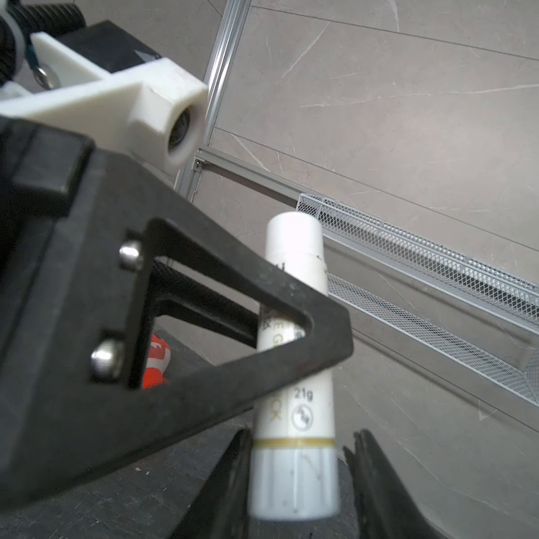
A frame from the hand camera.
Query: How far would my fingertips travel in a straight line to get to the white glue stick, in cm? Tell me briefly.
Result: About 1.6 cm straight-line.
